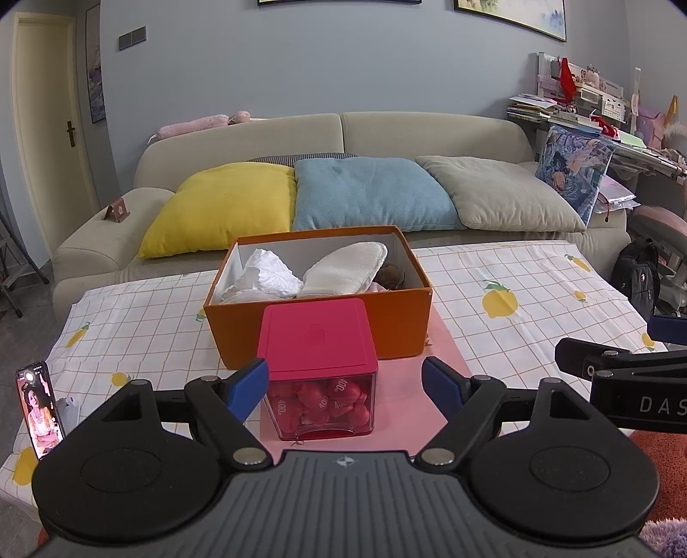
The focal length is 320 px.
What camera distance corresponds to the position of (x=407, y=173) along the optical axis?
860 millimetres

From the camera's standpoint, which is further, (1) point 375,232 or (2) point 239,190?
(2) point 239,190

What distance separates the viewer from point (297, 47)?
1.187 m

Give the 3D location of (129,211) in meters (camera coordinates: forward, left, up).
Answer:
(0.949, 0.781, 0.275)

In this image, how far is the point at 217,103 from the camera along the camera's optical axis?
128.3 cm

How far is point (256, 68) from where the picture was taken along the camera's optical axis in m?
1.217

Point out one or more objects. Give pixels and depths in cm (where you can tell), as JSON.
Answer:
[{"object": "pink-lidded clear box", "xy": [320, 365]}, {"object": "phone", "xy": [37, 408]}, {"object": "crumpled white cloth", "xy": [269, 277], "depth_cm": 40.7}, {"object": "open orange box", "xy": [402, 326], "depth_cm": 42.0}]

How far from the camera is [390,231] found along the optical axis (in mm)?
576

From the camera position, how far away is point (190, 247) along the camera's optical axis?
72.8cm

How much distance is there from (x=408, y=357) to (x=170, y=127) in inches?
60.08

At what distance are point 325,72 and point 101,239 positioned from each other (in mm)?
1199

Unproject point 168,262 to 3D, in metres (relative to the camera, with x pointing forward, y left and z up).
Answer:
(0.748, 0.462, 0.065)

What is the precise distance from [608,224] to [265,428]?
4.097 feet

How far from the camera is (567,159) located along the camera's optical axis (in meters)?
0.871

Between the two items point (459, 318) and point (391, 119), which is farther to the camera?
point (391, 119)

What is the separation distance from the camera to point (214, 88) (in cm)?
123.7

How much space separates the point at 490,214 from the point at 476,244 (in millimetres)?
93

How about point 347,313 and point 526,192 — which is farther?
point 526,192
